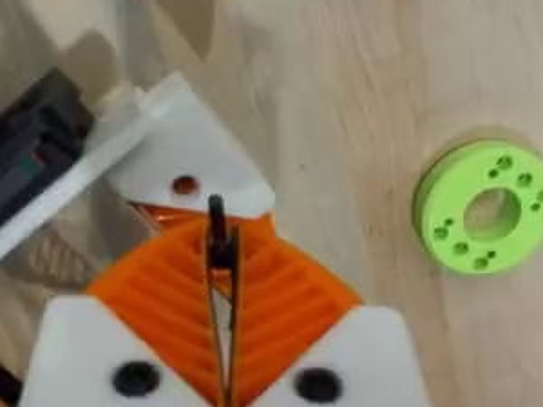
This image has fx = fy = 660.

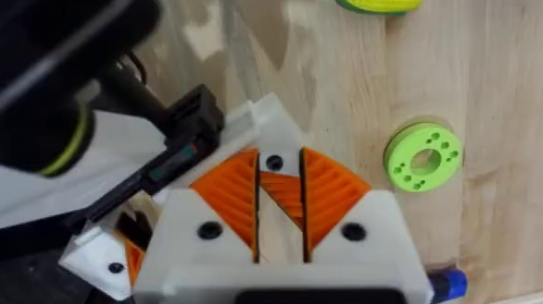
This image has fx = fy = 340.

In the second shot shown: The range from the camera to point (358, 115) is 38.9cm.
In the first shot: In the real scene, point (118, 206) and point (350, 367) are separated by 28.7cm, point to point.
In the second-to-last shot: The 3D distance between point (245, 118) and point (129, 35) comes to 8.4cm.
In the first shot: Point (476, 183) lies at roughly 42.0cm from the camera.
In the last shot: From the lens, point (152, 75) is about 34.7cm away.
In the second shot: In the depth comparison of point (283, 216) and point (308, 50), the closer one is point (308, 50).
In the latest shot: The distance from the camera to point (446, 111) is 39.5cm.
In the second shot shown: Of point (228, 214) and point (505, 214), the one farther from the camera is point (505, 214).
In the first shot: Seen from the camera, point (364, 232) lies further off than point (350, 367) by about 29.9cm.
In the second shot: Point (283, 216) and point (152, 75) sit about 23.7cm from each other.
